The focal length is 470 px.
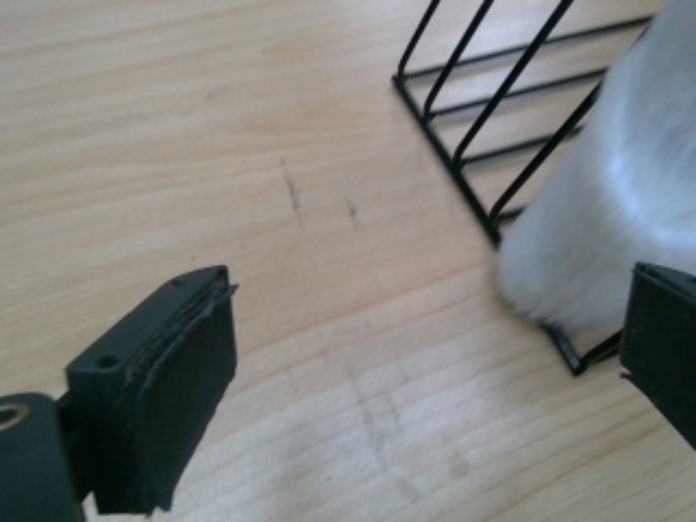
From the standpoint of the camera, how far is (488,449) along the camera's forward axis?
0.472ft

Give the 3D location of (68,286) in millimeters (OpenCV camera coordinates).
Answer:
(-103, 9, 181)

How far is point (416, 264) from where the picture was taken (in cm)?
17.9

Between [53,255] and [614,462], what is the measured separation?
0.210 m

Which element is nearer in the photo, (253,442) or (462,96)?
(253,442)

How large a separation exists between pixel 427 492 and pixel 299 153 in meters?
0.144

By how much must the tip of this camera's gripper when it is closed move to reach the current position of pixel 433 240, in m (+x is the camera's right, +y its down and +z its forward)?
(0.017, -0.016, 0.072)

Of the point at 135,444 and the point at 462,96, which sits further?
the point at 462,96

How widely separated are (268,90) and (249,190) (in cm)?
6.3

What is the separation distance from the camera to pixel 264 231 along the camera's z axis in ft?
0.622

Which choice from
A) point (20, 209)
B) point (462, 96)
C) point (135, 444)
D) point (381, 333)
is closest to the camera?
point (135, 444)

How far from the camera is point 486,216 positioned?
0.186m

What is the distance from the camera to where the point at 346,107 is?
226 mm

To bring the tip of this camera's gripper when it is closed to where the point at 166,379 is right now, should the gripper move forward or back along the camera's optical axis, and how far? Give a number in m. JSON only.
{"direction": "back", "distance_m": 0.041}

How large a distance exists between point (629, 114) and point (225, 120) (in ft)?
0.556

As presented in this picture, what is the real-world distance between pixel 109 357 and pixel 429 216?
14.4 centimetres

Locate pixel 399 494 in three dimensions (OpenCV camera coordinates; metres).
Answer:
(0.015, 0.070, 0.139)

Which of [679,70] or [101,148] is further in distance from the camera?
[101,148]

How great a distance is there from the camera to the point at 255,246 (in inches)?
7.33

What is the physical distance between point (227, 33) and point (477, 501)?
0.828ft

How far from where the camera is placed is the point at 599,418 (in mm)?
146

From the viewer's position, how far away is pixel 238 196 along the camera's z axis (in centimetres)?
20.0

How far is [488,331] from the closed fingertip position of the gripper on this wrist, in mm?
63

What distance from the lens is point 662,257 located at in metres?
0.122

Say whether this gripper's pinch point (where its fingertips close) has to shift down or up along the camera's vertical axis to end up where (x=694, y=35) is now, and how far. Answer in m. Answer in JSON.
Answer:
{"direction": "up", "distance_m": 0.060}

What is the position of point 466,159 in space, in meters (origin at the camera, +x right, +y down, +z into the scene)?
(0.052, -0.044, 0.202)

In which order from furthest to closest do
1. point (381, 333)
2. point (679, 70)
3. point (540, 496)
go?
1. point (381, 333)
2. point (540, 496)
3. point (679, 70)
